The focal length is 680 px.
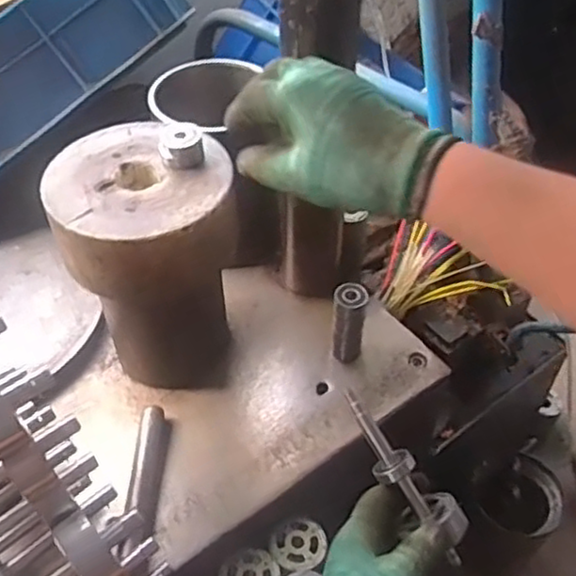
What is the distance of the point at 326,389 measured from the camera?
0.660 m

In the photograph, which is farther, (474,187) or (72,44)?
(72,44)

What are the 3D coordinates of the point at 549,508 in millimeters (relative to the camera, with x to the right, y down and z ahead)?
(345, 291, 886)

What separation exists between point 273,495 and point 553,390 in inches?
25.94

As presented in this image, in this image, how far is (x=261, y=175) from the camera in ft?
1.526

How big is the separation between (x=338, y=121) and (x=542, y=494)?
0.680m

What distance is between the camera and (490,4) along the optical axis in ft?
1.991

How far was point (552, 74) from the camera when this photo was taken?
1539mm

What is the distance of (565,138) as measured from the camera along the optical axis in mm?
1563

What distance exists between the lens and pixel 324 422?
0.634 m

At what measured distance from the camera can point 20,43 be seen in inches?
28.41

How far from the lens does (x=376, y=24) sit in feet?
4.182

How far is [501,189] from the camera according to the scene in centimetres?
39.0

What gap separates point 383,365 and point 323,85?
33.6 cm

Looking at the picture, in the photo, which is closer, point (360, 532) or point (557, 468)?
point (360, 532)

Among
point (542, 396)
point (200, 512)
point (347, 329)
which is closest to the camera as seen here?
point (200, 512)

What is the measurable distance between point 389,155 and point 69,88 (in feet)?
1.562

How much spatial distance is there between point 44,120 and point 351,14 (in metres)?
0.395

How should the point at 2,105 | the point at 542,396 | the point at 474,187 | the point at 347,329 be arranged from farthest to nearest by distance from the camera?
the point at 542,396, the point at 2,105, the point at 347,329, the point at 474,187

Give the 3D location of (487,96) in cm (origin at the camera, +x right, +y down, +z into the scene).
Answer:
(19.5, -18.7, 66.2)

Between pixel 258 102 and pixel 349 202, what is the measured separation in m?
0.093

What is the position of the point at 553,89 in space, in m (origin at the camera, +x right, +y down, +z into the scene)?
(0.612, -0.456, 1.557)

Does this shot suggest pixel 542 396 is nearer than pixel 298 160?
No
